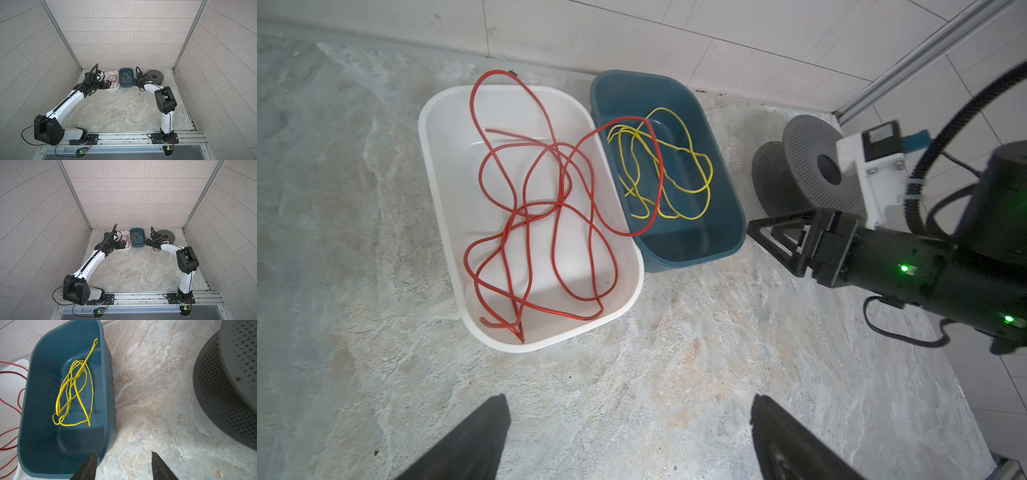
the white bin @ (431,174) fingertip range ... 239 millimetres
